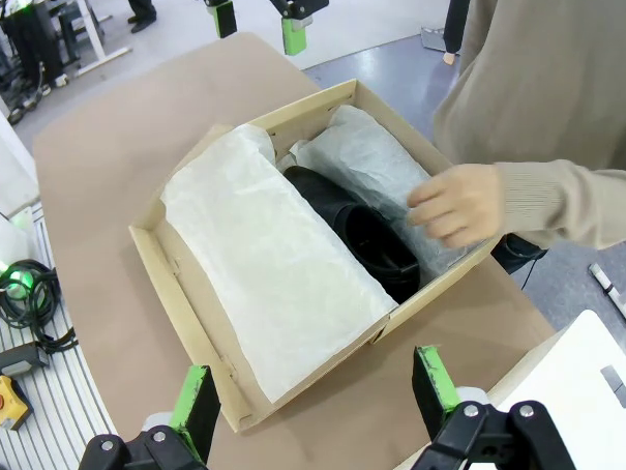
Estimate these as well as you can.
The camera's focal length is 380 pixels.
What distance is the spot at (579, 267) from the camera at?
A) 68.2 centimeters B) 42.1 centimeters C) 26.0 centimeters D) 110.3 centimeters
D)
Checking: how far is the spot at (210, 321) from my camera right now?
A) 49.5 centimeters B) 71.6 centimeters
A)
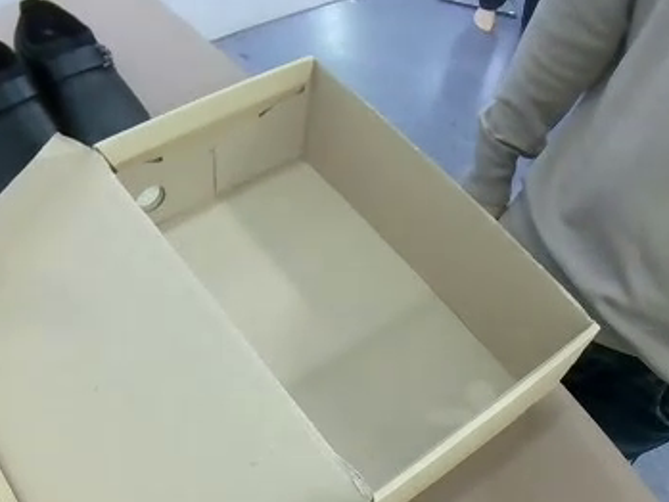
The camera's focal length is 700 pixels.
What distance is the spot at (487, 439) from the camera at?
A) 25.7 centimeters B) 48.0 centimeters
B)
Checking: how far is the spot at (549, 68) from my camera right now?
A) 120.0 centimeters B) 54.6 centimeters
B)
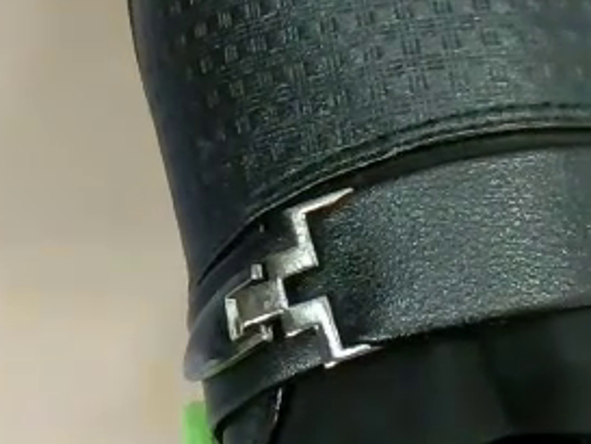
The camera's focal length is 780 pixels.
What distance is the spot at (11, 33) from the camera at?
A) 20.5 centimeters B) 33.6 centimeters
B)
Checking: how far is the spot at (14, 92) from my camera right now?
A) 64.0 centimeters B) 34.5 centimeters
B)
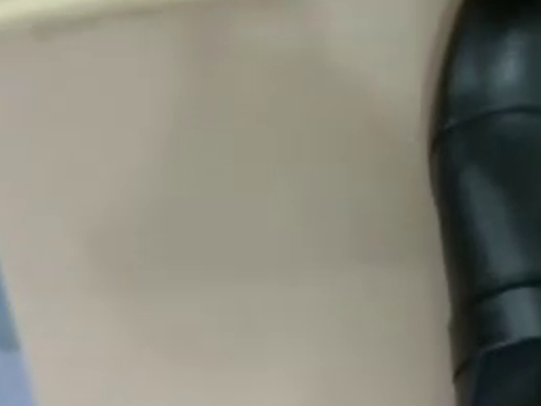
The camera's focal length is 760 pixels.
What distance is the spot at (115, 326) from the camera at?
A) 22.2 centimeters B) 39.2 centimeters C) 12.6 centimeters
B)
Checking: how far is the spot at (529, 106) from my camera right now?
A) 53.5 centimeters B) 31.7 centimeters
B)
